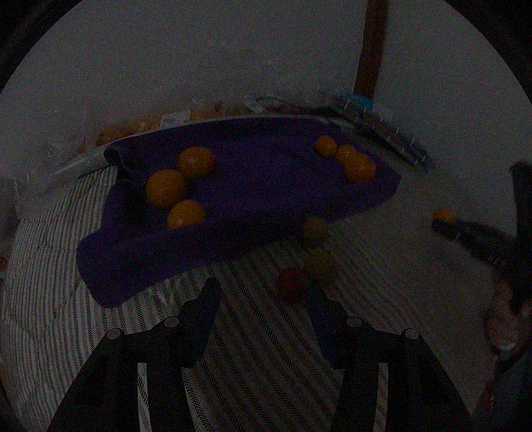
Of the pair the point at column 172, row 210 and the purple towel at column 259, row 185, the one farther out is the purple towel at column 259, row 185.
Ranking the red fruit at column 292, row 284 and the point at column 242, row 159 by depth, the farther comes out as the point at column 242, row 159.
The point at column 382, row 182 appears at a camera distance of 20.4 cm.
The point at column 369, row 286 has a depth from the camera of 15.3 cm.
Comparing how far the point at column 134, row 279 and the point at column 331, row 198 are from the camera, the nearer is the point at column 134, row 279.
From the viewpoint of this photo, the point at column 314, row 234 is 16.5 cm away.
